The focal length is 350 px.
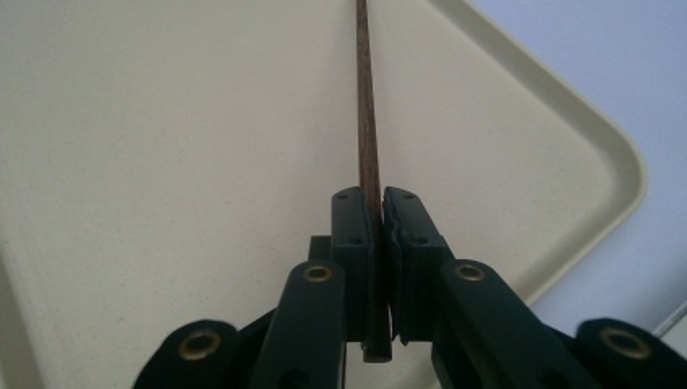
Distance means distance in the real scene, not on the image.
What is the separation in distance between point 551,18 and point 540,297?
186 millimetres

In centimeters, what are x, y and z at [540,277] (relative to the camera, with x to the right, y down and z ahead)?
(8.1, 3.4, 14.4)

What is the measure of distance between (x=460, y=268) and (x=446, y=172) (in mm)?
101

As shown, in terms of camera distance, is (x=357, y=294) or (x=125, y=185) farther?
(x=125, y=185)

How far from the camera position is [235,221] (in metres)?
0.151

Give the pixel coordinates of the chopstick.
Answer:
(368, 106)

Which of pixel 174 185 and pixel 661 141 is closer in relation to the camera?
pixel 174 185

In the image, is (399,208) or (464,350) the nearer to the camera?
(464,350)

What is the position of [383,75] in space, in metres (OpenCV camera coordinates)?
(0.022, -0.065, 0.191)

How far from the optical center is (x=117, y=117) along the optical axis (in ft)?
0.557

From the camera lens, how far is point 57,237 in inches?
5.65

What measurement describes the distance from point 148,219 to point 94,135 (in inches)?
2.13

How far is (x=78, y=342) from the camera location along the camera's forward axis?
128 millimetres

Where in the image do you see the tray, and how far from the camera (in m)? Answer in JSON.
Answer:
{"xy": [164, 162], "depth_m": 0.161}

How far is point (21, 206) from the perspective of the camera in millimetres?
148

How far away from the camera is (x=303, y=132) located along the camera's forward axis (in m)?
0.173

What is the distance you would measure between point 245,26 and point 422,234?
17.6 centimetres

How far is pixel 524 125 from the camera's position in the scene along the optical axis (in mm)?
182

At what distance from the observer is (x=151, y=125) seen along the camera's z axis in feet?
0.554
